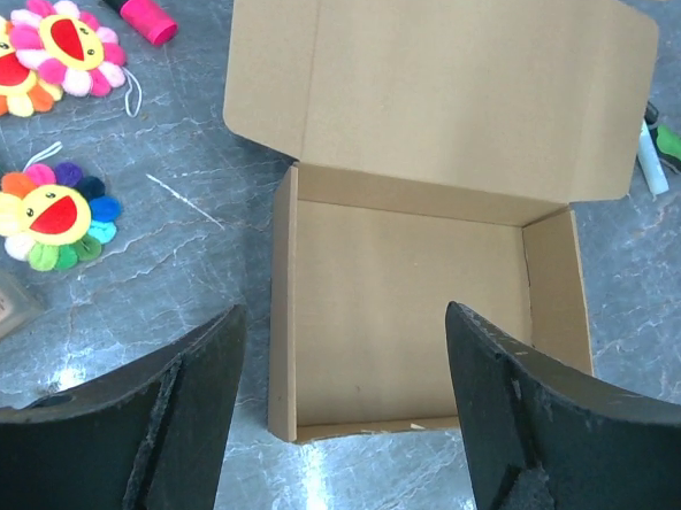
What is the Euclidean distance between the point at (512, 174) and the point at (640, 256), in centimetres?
Best guess: 26 centimetres.
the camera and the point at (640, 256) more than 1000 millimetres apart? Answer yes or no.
no
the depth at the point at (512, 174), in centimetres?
Looks like 37 centimetres.
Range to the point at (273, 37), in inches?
Looks like 11 inches.
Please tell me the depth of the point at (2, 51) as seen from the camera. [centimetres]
The point at (2, 51) sits about 29 centimetres away.
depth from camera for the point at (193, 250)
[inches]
The camera is 13 inches from the point at (193, 250).
